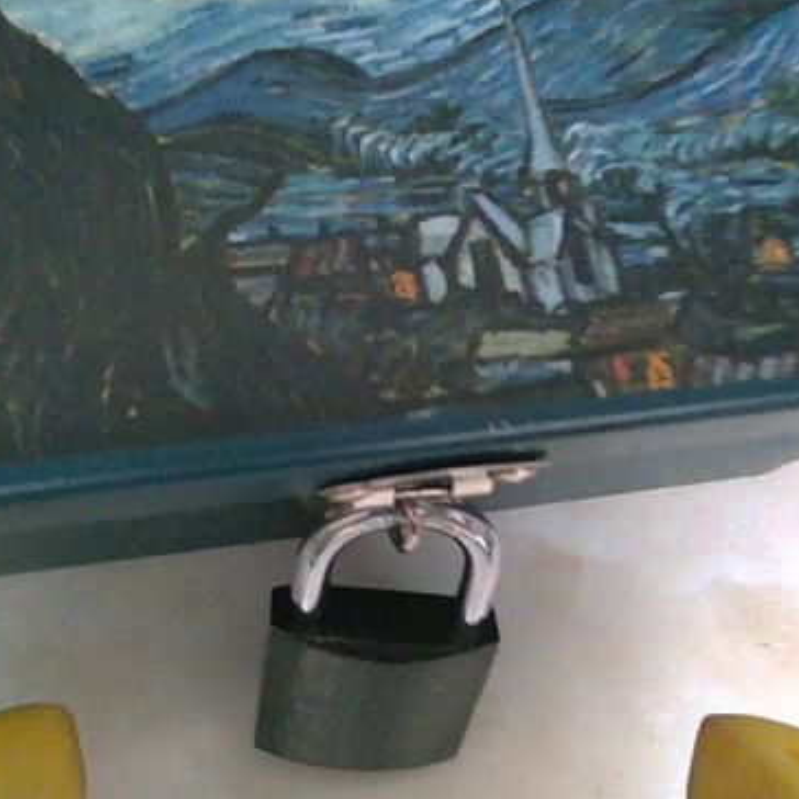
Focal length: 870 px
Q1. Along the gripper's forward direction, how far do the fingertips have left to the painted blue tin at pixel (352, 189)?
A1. 10 millimeters

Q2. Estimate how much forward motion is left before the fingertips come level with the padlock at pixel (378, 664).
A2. 20 millimeters

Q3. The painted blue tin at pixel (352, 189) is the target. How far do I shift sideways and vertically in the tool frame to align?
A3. 3 millimeters to the left / 58 millimeters up

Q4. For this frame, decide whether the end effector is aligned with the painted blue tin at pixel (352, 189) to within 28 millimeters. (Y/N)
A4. N

